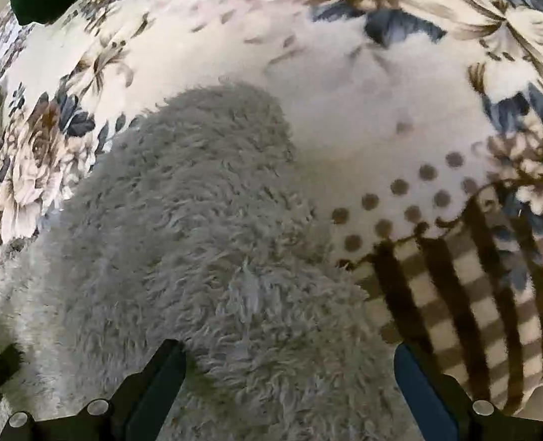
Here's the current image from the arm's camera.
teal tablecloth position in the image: Not in frame
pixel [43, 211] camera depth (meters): 0.280
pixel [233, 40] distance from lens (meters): 0.229
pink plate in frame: No
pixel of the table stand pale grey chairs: Table stand pale grey chairs not visible
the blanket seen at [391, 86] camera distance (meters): 0.178
